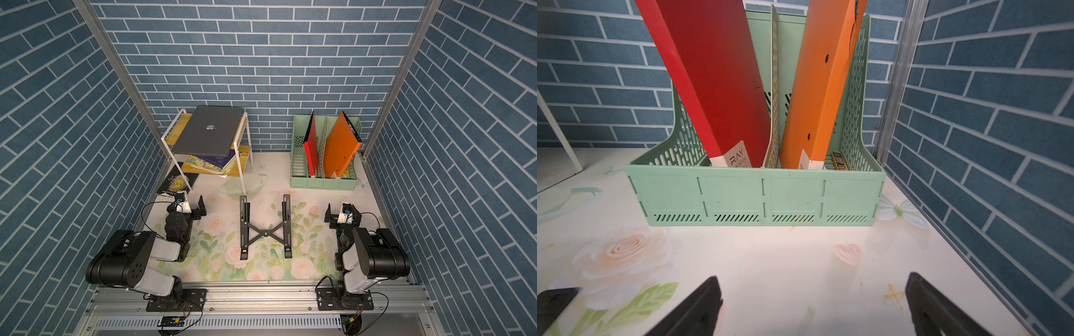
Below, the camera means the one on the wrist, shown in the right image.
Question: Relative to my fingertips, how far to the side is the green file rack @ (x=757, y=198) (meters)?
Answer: 0.069 meters to the left, roughly.

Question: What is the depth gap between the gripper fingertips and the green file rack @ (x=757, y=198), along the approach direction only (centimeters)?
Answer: 15.3 centimeters ahead.

